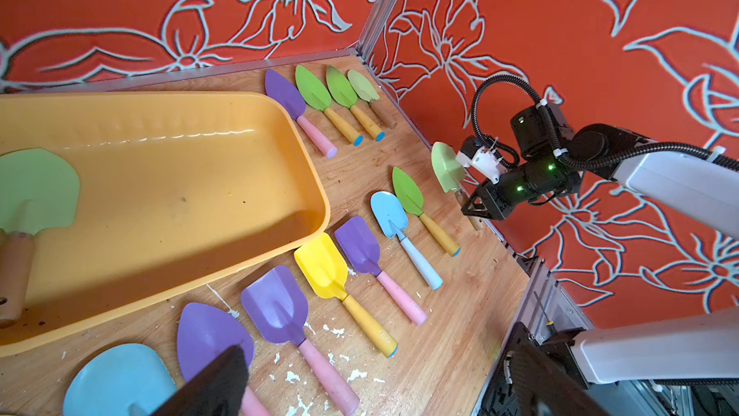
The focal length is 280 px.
> How far laterally do the gripper fingers have to travel to be aligned with the shovel seen at (355, 237)?
a. left by 3.9cm b. right by 3.9cm
a
> Tool tip moves 16cm along its heading. Still short of the shovel seen at (355, 237) afterwards?
a. No b. Yes
b
